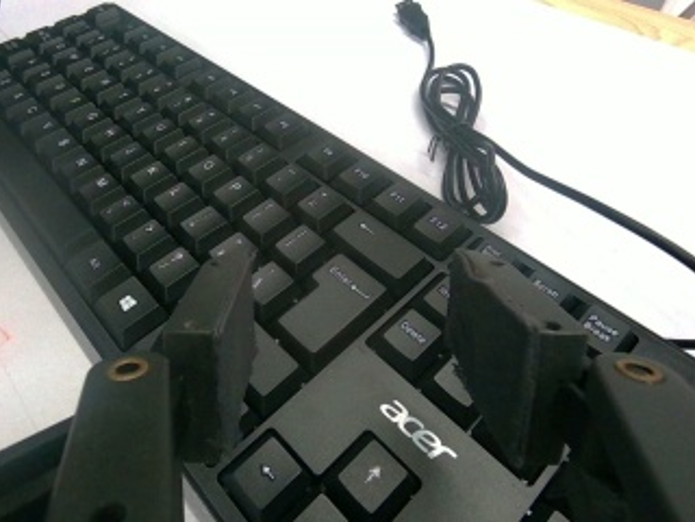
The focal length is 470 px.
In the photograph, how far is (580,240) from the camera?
20.1 centimetres

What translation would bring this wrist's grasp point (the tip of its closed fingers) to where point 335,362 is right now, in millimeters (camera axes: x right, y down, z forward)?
(-3, 24, 30)

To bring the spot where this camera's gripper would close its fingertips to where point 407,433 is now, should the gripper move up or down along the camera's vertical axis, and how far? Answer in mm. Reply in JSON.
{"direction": "down", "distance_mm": 41}

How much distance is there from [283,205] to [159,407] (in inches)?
4.98

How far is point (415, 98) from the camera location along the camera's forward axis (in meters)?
0.266

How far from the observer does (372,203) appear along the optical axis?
181 mm

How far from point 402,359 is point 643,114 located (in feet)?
0.706

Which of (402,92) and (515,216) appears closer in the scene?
(515,216)

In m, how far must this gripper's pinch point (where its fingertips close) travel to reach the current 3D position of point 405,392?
0.043

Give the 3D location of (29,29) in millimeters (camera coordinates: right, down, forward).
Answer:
(-225, -164, 314)

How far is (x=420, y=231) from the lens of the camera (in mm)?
170

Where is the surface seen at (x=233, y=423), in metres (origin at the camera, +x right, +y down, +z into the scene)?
(-0.020, 0.028, 0.080)

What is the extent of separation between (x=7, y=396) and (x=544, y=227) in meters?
0.212

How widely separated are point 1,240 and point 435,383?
0.188 m

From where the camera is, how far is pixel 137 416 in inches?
2.30

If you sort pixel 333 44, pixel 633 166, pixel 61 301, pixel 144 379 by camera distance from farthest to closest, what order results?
pixel 333 44, pixel 633 166, pixel 61 301, pixel 144 379

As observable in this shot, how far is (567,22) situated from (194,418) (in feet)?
1.184

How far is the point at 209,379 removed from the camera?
2.84 inches

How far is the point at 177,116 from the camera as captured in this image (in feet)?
0.704

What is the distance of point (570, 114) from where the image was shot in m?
0.261

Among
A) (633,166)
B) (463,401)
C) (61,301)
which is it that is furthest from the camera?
(633,166)

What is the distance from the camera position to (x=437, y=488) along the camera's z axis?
12.2 cm

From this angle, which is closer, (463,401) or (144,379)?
(144,379)

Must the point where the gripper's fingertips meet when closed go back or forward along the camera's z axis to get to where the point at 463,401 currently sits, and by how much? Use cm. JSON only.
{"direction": "forward", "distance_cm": 2.0}

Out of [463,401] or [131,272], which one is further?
[131,272]

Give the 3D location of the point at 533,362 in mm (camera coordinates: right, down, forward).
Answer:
(28, 15, 75)

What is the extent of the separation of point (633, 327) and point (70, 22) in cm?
33.4
